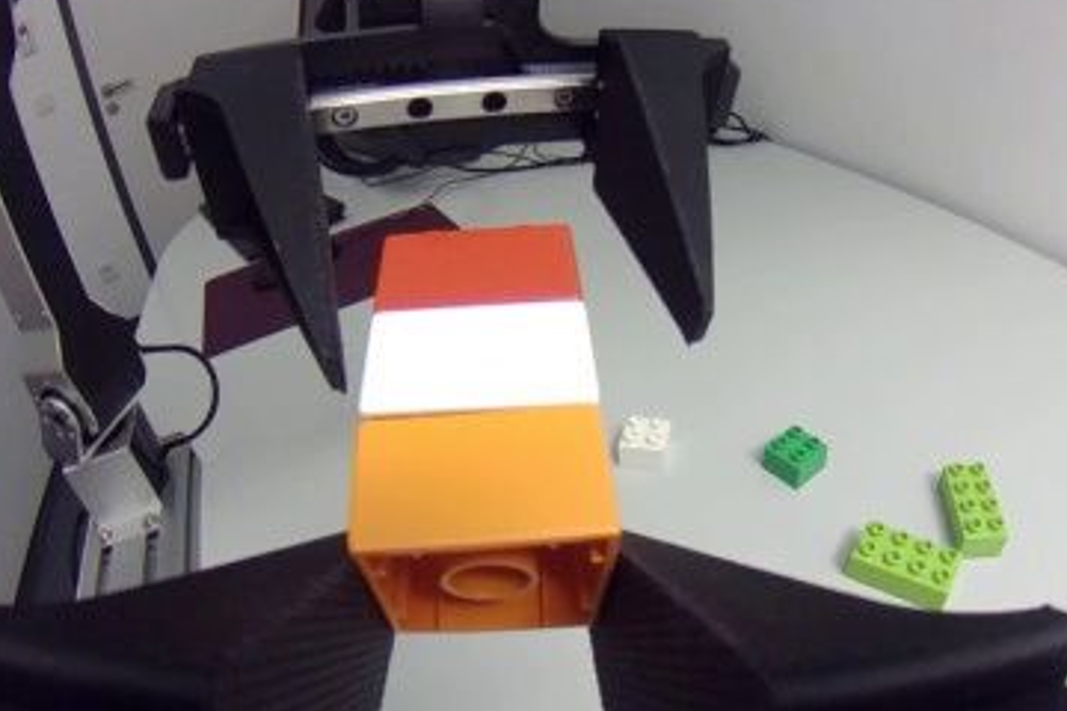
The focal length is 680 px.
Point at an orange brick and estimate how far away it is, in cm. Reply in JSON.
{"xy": [484, 516], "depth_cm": 7.4}
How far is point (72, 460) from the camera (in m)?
0.388
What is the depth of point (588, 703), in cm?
30.7
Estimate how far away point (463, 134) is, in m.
0.182
